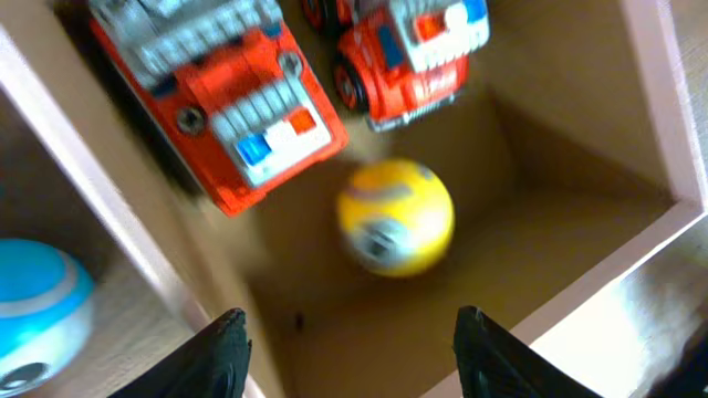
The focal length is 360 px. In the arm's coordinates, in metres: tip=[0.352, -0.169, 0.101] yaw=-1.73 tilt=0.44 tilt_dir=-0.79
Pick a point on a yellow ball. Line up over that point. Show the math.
Yellow ball: pixel (394, 202)
Where the gripper would land: (301, 239)
Offset right in the image ≈ 0.037 m
Offset up in the image ≈ 0.025 m
Image right, in the arm's axes = (cos(yaw), sin(yaw)) = (cos(-1.73), sin(-1.73)) = (-0.159, -0.987)
Image up, in the arm's axes = (-sin(yaw), cos(yaw)) = (0.987, -0.159)
Move = offset right × image right + offset up × image up = 0.037 × (-0.159, -0.987) + 0.025 × (0.987, -0.159) = (0.019, -0.040) m
New position = tip + move = (0.352, -0.169) + (0.019, -0.040) = (0.371, -0.209) m
Distance to move = √(0.019² + (-0.040)²) = 0.044 m
Lined up before the move (within 0.02 m)? 0.044 ≥ 0.02, so no
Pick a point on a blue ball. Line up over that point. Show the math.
Blue ball: pixel (45, 281)
Where the gripper would land: (301, 239)
Offset right in the image ≈ -0.103 m
Offset up in the image ≈ -0.003 m
Image right, in the arm's axes = (cos(yaw), sin(yaw)) = (cos(-1.73), sin(-1.73)) = (-0.159, -0.987)
Image up, in the arm's axes = (-sin(yaw), cos(yaw)) = (0.987, -0.159)
Move = offset right × image right + offset up × image up = -0.103 × (-0.159, -0.987) + (-0.003) × (0.987, -0.159) = (0.013, 0.102) m
New position = tip + move = (0.352, -0.169) + (0.013, 0.102) = (0.365, -0.067) m
Distance to move = √(0.013² + 0.102²) = 0.103 m
Lined up before the move (within 0.02 m)? 0.103 ≥ 0.02, so no
